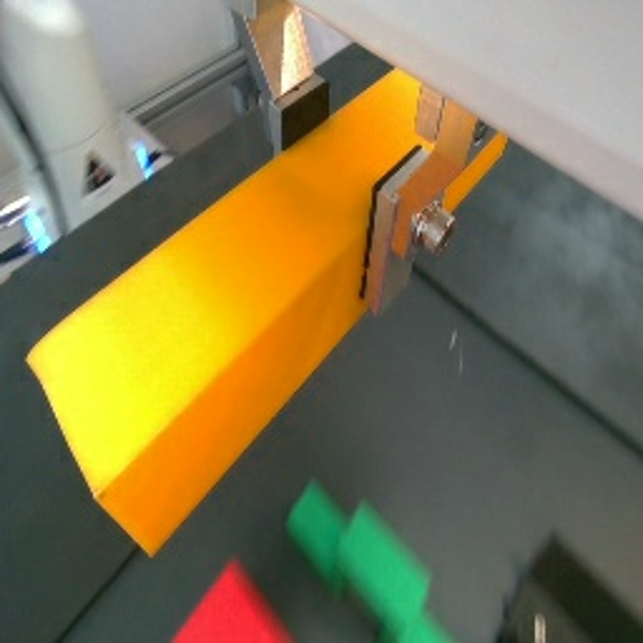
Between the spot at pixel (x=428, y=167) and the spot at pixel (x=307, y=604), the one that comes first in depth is the spot at pixel (x=428, y=167).
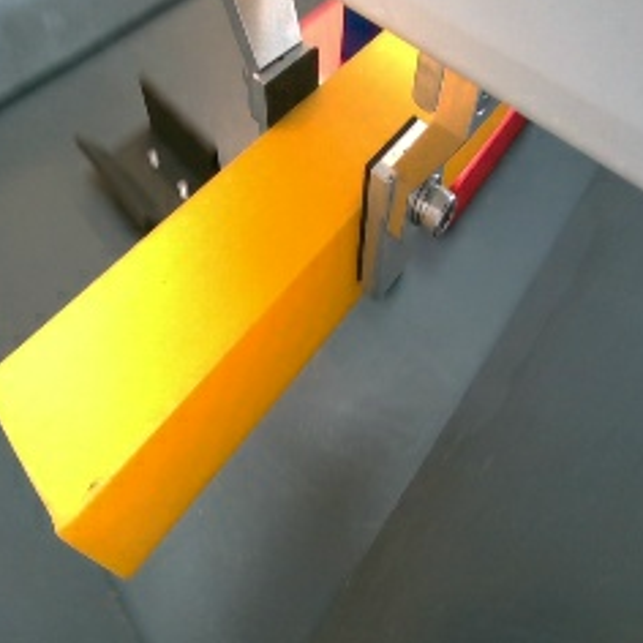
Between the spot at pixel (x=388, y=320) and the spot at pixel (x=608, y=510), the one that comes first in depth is the spot at pixel (x=608, y=510).
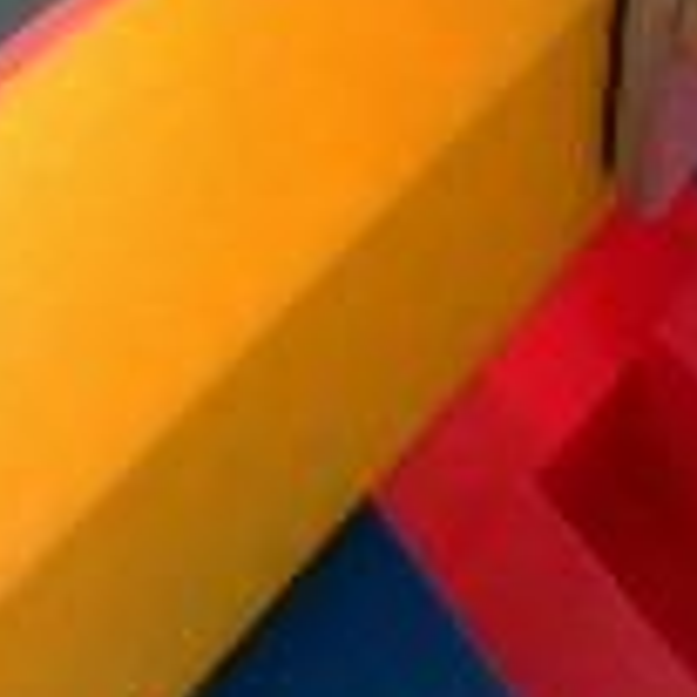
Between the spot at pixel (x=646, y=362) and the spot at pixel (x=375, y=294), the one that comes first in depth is the spot at pixel (x=375, y=294).
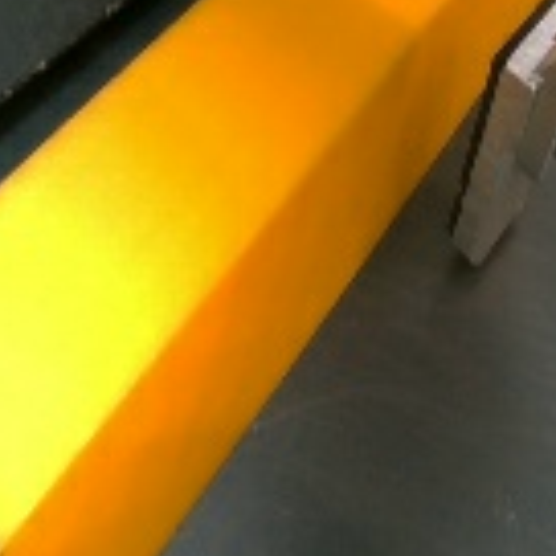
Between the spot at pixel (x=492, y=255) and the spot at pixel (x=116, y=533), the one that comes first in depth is the spot at pixel (x=116, y=533).
